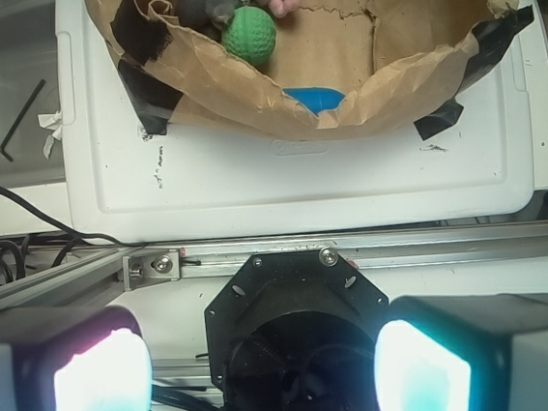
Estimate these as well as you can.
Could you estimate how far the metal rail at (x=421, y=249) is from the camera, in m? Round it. around 0.29 m
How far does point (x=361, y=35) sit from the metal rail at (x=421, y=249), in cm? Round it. around 20 cm
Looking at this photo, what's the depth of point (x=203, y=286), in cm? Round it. around 29 cm
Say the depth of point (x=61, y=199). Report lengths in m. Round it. around 0.29 m
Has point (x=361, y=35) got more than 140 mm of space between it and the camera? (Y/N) Y
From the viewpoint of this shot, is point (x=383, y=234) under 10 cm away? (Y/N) N
